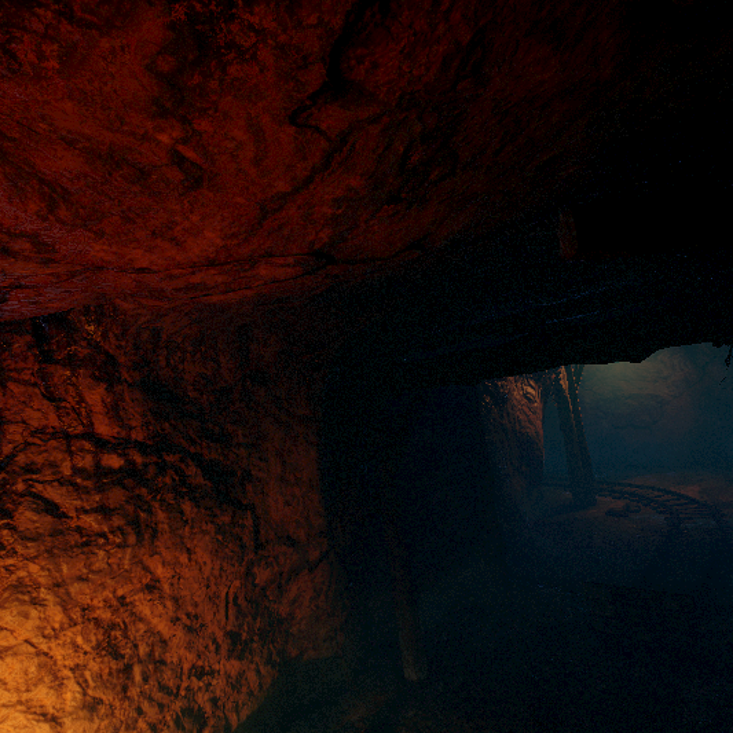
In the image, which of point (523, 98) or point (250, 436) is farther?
point (250, 436)

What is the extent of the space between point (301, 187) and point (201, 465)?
3273 millimetres

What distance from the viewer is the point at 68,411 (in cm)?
322

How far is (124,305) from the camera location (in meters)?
3.08

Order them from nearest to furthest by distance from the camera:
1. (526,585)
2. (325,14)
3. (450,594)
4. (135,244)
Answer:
(325,14) → (135,244) → (450,594) → (526,585)

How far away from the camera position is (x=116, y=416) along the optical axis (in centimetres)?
345

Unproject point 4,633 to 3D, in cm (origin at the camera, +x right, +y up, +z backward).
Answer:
(-248, -183, -291)

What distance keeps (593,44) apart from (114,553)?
167 inches

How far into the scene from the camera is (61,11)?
84 cm

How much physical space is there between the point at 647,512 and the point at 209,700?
409 inches

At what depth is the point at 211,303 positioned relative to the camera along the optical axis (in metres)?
3.23

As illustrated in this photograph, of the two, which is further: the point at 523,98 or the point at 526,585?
the point at 526,585

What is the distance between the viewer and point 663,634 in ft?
16.7

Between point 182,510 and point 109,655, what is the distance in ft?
3.89

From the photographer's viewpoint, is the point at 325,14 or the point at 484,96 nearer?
the point at 325,14

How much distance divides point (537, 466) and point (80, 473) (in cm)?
1010

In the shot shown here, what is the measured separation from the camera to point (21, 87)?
1.03m

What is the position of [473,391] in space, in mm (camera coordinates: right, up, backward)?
(1872, -447, -7707)

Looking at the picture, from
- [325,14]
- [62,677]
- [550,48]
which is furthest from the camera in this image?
[62,677]

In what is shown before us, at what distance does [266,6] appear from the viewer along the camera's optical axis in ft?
2.83

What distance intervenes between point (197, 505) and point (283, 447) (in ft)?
3.66

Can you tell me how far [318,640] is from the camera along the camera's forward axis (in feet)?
17.7

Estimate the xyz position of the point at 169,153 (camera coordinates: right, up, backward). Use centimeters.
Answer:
(-59, 64, -135)
